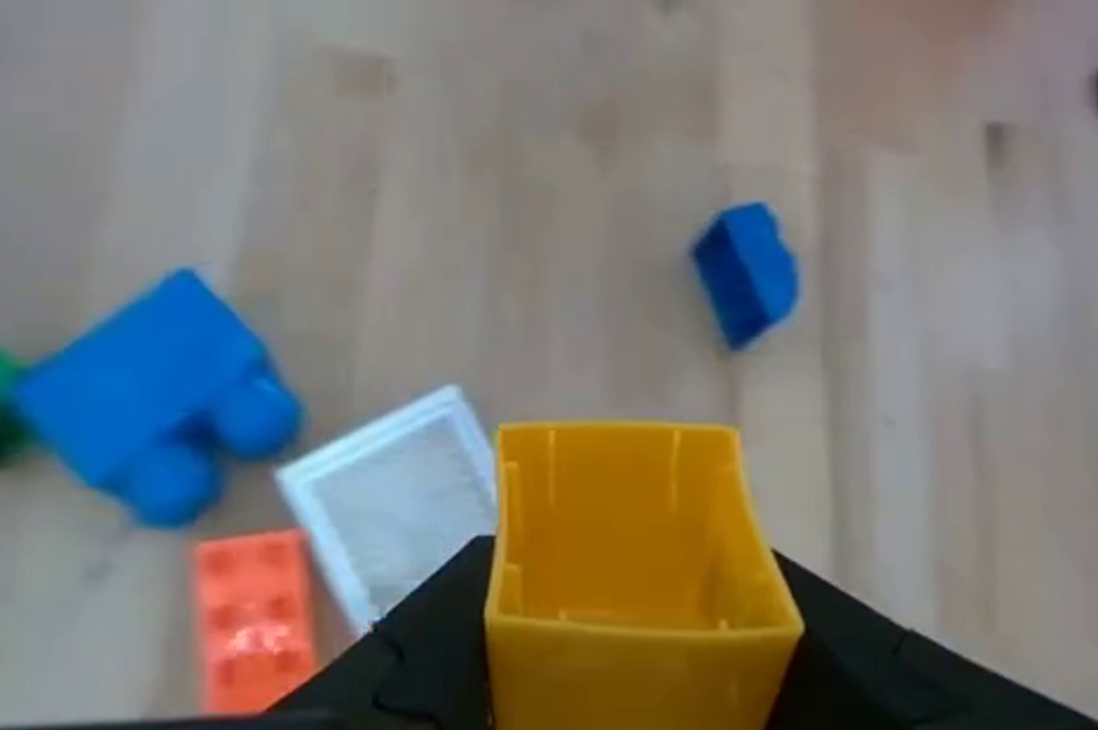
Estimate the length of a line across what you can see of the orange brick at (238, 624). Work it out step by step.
True size ~ 3.1 cm
Edge pixels: (198, 627), (310, 619)
Size in pixels = sqrt((310 - 198)**2 + (627 - 619)**2) = 112 px
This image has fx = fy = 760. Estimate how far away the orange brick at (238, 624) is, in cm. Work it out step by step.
Distance from the camera = focal length * true size / size in pixels = 760 * 3.1 / 112 = 21.0 cm
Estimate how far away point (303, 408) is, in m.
0.260
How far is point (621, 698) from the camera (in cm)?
7.9
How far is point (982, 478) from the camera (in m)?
0.316
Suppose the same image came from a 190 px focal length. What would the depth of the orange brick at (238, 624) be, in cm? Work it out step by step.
Distance from the camera = focal length * true size / size in pixels = 190 * 3.1 / 112 = 5.3 cm
